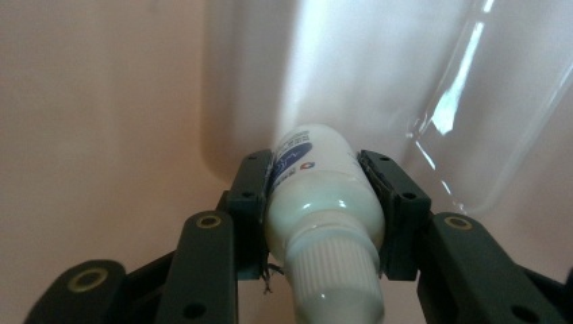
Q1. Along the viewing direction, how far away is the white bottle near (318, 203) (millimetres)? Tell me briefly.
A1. The camera is 74 mm from the white bottle near (318, 203).

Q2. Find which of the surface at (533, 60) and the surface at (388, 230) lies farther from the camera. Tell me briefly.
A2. My answer is the surface at (533, 60).

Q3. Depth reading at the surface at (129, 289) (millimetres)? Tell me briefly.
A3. 61 mm.

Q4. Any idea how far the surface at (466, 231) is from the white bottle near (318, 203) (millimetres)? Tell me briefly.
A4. Roughly 34 mm in a straight line.

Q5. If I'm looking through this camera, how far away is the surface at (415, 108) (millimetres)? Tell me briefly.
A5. 123 mm from the camera.

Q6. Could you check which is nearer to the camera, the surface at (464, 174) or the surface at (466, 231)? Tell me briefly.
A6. The closer one is the surface at (466, 231).

